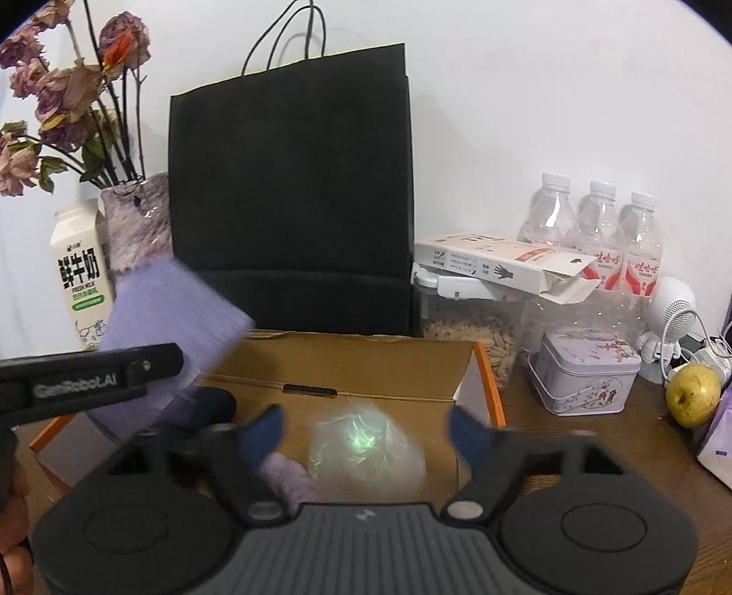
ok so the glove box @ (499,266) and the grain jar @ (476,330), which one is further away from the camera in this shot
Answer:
grain jar
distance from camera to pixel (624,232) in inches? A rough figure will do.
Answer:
12
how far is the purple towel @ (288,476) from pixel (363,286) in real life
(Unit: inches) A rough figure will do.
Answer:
7
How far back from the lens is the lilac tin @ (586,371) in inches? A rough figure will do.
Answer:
11
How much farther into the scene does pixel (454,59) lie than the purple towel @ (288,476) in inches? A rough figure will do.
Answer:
4
